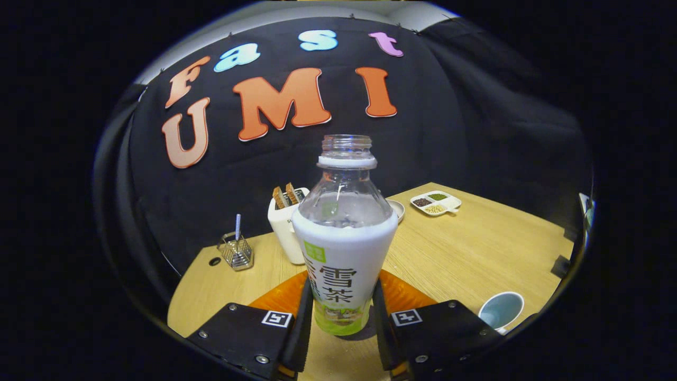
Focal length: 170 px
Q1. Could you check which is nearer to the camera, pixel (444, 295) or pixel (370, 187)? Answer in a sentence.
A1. Pixel (370, 187) is closer to the camera.

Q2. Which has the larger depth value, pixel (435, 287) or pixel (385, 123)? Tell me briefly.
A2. Pixel (385, 123), by depth.

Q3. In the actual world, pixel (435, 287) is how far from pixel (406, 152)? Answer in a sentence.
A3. My estimate is 68.9 cm.

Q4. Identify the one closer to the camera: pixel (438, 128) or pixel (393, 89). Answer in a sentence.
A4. That's pixel (393, 89).

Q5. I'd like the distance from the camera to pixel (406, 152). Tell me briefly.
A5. Depth: 76.7 cm.

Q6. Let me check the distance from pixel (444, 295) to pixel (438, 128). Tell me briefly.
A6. Just about 92.8 cm.

